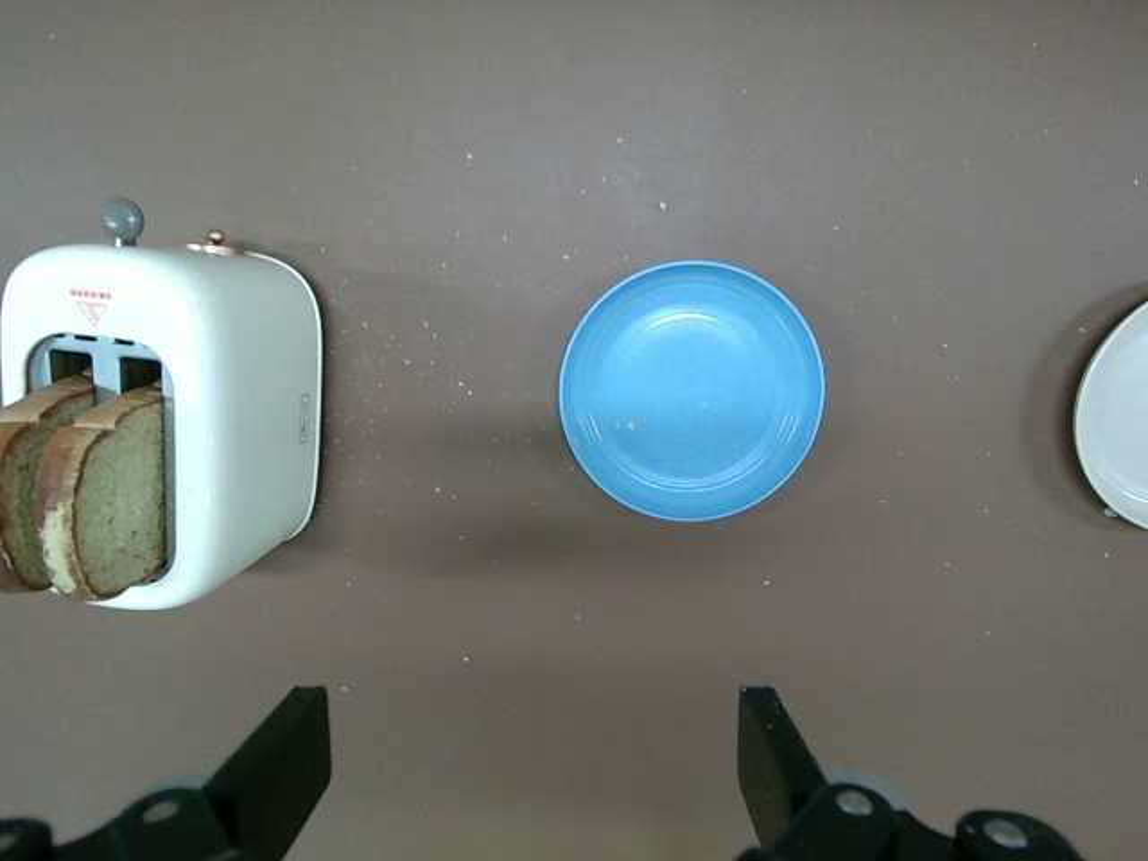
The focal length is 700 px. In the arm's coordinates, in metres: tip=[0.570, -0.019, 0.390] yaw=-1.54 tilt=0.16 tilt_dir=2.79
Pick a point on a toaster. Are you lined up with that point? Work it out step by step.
Toaster: at (212, 318)
Going straight down, the gripper lands at: (596, 400)
Offset right in the image ≈ -0.219 m
Offset up in the image ≈ 0.078 m
Image right, in the arm's axes = (cos(yaw), sin(yaw)) = (cos(-1.54), sin(-1.54)) = (0.031, -1.000)
Image up, in the arm's axes = (-sin(yaw), cos(yaw)) = (1.000, 0.031)
Move = offset right × image right + offset up × image up = -0.219 × (0.031, -1.000) + 0.078 × (1.000, 0.031) = (0.071, 0.221) m
New position = tip + move = (0.570, -0.019) + (0.071, 0.221) = (0.641, 0.202) m
Length of the move = √(0.071² + 0.221²) = 0.232 m
Lined up (within 0.02 m)? 0.232 ≥ 0.02, so no
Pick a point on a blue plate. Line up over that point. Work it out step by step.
Blue plate: at (691, 386)
Going straight down, the gripper lands at: (596, 400)
Offset right in the image ≈ 0.073 m
Offset up in the image ≈ 0.010 m
Image right, in the arm's axes = (cos(yaw), sin(yaw)) = (cos(-1.54), sin(-1.54)) = (0.031, -1.000)
Image up, in the arm's axes = (-sin(yaw), cos(yaw)) = (1.000, 0.031)
Move = offset right × image right + offset up × image up = 0.073 × (0.031, -1.000) + 0.010 × (1.000, 0.031) = (0.012, -0.073) m
New position = tip + move = (0.570, -0.019) + (0.012, -0.073) = (0.582, -0.092) m
Length of the move = √(0.012² + (-0.073)²) = 0.074 m
Lined up to begin with (within 0.02 m)? 0.074 ≥ 0.02, so no
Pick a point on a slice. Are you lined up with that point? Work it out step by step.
Slice: at (101, 501)
Going straight down, the gripper lands at: (596, 400)
Offset right in the image ≈ -0.254 m
Offset up in the image ≈ -0.013 m
Image right, in the arm's axes = (cos(yaw), sin(yaw)) = (cos(-1.54), sin(-1.54)) = (0.031, -1.000)
Image up, in the arm's axes = (-sin(yaw), cos(yaw)) = (1.000, 0.031)
Move = offset right × image right + offset up × image up = -0.254 × (0.031, -1.000) + (-0.013) × (1.000, 0.031) = (-0.021, 0.254) m
New position = tip + move = (0.570, -0.019) + (-0.021, 0.254) = (0.549, 0.235) m
Length of the move = √((-0.021)² + 0.254²) = 0.255 m
Lined up (within 0.02 m)? 0.255 ≥ 0.02, so no
